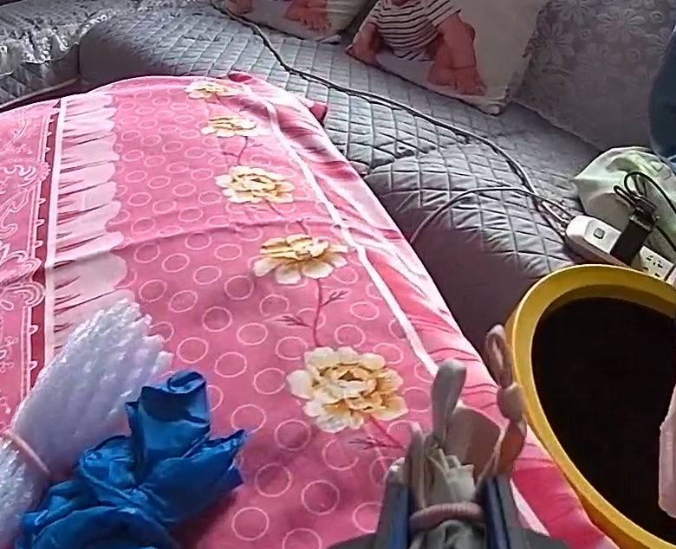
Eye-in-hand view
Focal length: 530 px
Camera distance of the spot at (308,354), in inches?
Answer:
9.7
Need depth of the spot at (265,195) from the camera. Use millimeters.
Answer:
344
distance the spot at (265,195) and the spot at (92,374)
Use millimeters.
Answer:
185
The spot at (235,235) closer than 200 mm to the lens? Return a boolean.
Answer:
False
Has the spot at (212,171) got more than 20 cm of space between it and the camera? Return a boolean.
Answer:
True
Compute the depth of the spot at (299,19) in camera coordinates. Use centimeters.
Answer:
115.5
